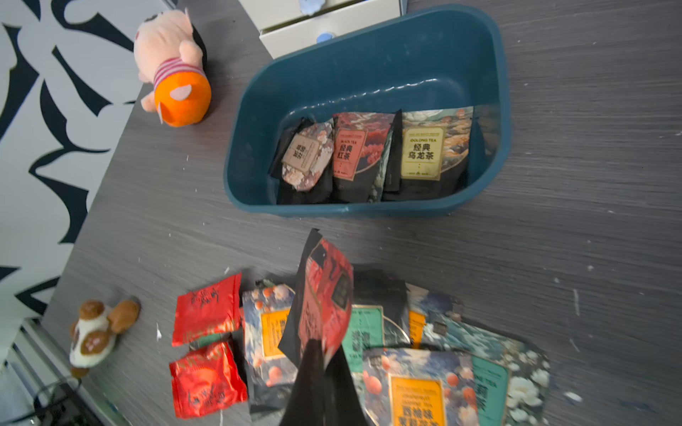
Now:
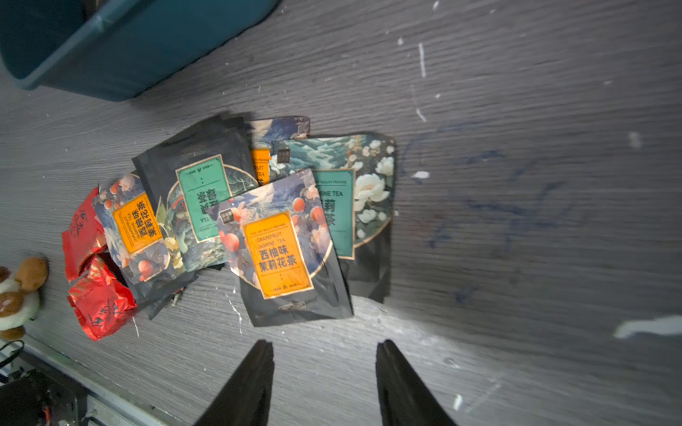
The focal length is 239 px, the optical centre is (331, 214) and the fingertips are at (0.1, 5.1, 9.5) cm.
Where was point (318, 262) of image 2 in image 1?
out of view
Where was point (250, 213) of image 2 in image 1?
[401, 367]
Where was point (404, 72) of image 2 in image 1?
[559, 305]
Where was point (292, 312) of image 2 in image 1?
out of view
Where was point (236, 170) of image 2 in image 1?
[393, 323]
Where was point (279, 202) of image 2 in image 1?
[431, 368]
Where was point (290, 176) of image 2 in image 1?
[447, 351]
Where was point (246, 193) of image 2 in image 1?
[401, 349]
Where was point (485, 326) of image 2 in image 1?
out of view
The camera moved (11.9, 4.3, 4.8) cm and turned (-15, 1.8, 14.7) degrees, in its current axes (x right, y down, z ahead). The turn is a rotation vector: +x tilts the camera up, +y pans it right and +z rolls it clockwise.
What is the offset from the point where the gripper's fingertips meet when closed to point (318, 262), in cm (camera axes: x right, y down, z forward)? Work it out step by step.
In image 1: out of view, so can't triangulate
Depth ≈ 14.1 cm
Right of the camera ≈ -0.8 cm
Down from the camera ≈ 2.6 cm
Offset = (right, down, depth) − fingertips = (-0.8, 2.6, 14.1) − (0.1, 5.1, 9.5) = (-0.9, -2.5, 4.6) cm
Is that point where the fingertips would close? no
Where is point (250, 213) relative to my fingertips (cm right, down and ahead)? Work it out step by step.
In image 1: (401, 367)
Lens distortion: small
With the camera's turn undone = (401, 367) rotated by (15, -1.8, -14.7) degrees = (411, 271)
Disparity in x = 411 − 250 = 161 px
Pixels from centre = 411 − 331 = 80 px
Depth = (focal length × move right − pixels from centre × move ahead) / disparity = (239 × 11.9 − 80 × 4.8) / 161 = (2844.1 − 384) / 161 = 2460.1 / 161 = 15.3 cm
Right of the camera = (x − centre x) × depth / focal length = (250 − 331) × 15.3 / 239 = -5.2 cm
Down from the camera = (y − centre y) × depth / focal length = (213 − 214) × 15.3 / 239 = -0.1 cm
Offset = (right, down, depth) − fingertips = (-5.2, -0.1, 15.3) − (0.1, 5.1, 9.5) = (-5.3, -5.2, 5.8) cm
Is that point where the fingertips would close? no
